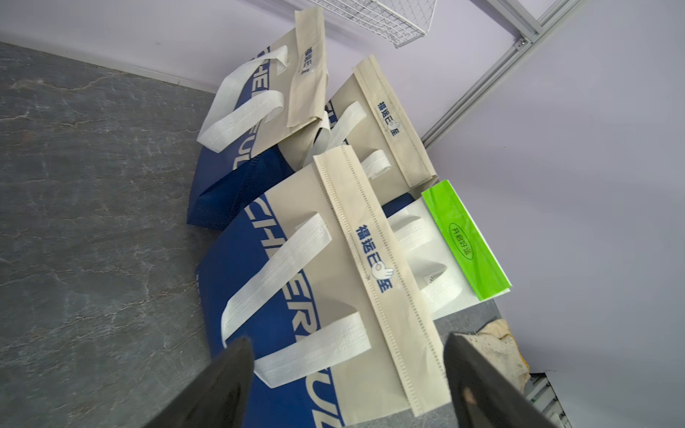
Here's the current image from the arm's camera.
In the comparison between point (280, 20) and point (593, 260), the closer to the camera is point (280, 20).
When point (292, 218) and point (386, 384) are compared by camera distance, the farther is point (292, 218).
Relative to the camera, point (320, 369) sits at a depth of 19.1 cm.
